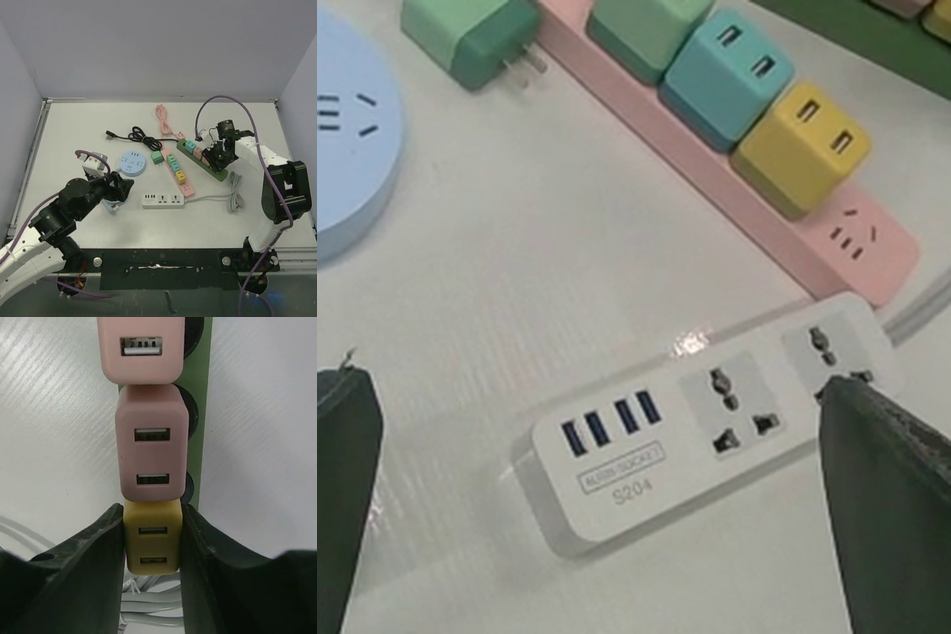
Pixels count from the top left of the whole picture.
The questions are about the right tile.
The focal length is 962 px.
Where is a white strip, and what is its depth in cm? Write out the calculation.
Location: (702, 429)
Edge pixels: (687, 358), (743, 475)
Span in pixels = √((743 − 687)² + (475 − 358)²) = 130 px
Actual span ≈ 4.8 cm
Depth = focal length × actual span / span in pixels = 962 × 4.8 / 130 = 35.5 cm
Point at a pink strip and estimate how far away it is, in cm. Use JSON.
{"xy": [849, 245], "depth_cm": 41.2}
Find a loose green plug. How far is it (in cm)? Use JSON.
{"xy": [472, 23], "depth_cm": 39.4}
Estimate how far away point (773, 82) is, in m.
0.373
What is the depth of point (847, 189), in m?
0.424
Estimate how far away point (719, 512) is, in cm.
37.5
